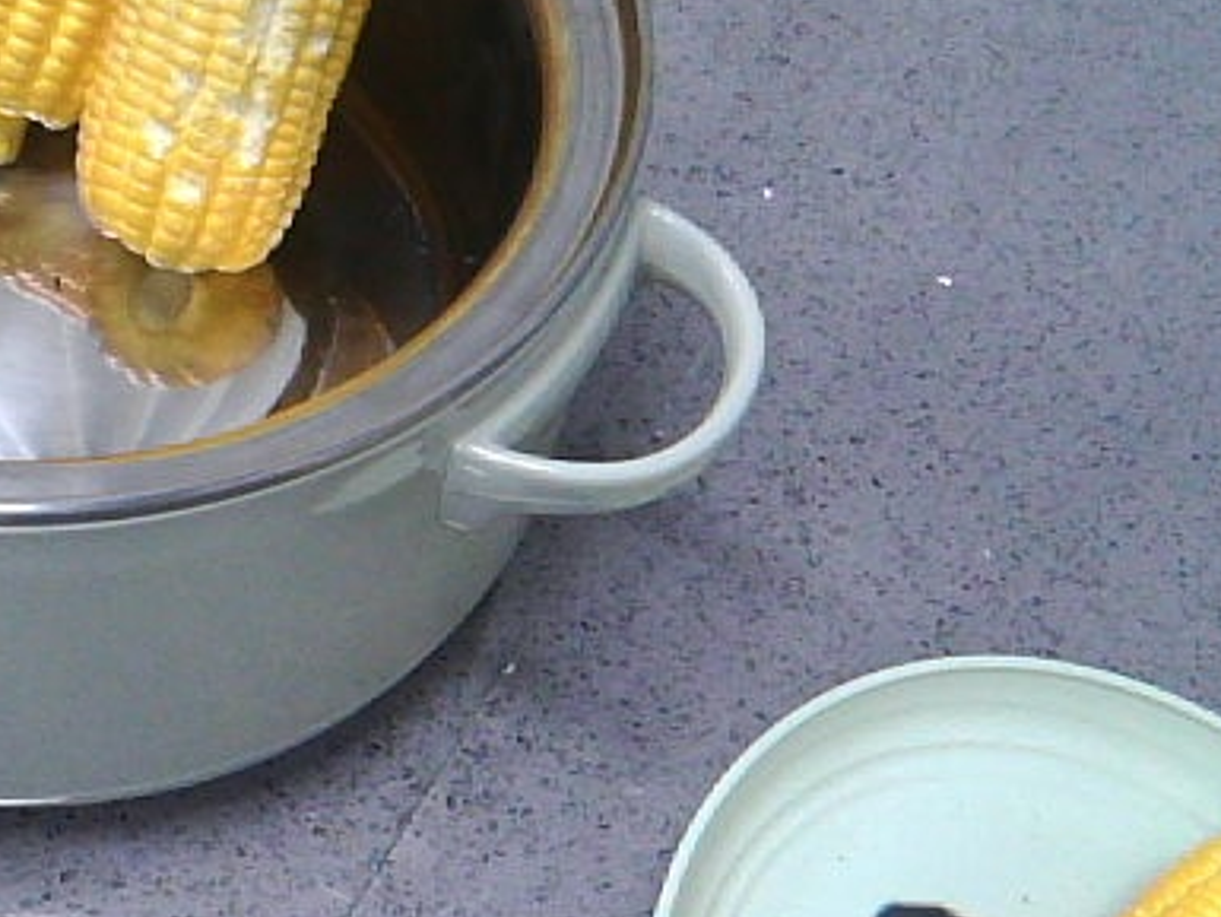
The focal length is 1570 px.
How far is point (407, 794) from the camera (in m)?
0.370
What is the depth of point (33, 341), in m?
0.361
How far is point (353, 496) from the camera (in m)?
0.259
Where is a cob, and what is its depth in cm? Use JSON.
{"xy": [239, 20], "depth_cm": 31.0}
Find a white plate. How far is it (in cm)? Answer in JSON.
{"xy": [1013, 791], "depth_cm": 37.9}
